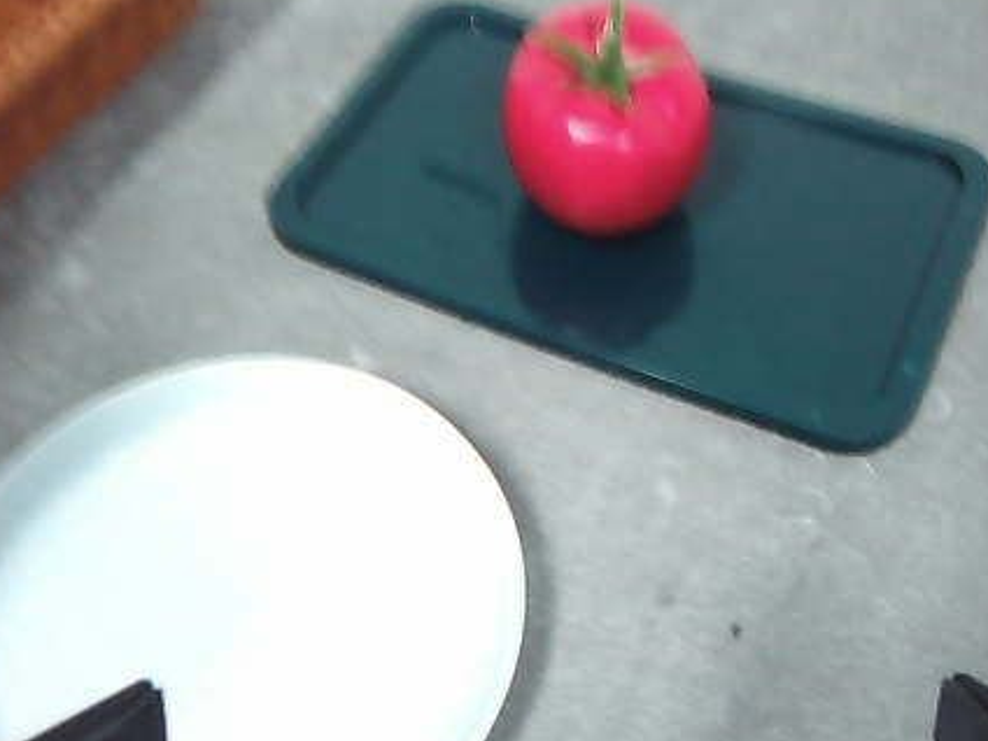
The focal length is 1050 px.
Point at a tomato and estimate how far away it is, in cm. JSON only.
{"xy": [607, 115], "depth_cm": 36.8}
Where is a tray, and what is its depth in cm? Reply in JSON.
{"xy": [835, 255], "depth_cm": 41.4}
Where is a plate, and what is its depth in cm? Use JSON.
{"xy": [231, 630], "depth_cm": 33.7}
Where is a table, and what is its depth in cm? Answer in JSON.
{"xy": [765, 651], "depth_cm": 33.4}
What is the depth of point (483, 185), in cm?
43.9
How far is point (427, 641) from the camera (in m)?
0.332
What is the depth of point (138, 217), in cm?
43.6
